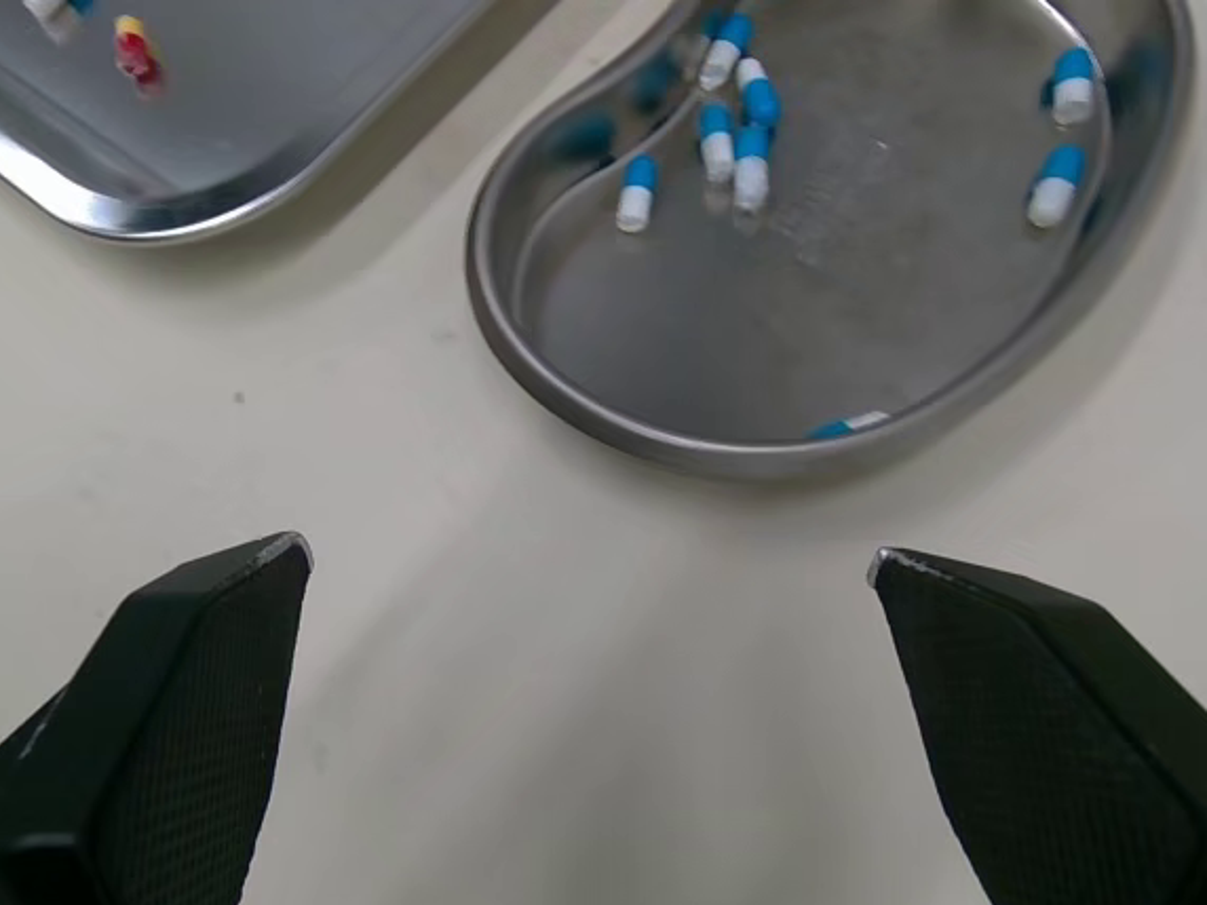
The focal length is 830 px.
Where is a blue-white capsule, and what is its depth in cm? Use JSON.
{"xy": [1064, 169], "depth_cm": 17.9}
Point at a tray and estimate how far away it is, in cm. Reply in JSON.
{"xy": [891, 285], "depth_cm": 18.6}
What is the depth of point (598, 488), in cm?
17.7
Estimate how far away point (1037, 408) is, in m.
0.167
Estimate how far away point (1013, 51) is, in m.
0.204
